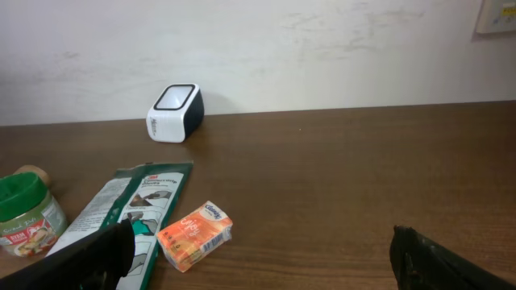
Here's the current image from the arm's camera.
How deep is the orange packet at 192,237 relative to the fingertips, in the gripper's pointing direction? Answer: 5.7in.
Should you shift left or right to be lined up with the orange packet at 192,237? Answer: Left.
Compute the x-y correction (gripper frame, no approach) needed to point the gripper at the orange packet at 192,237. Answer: Left 2.7in, then down 5.5in.
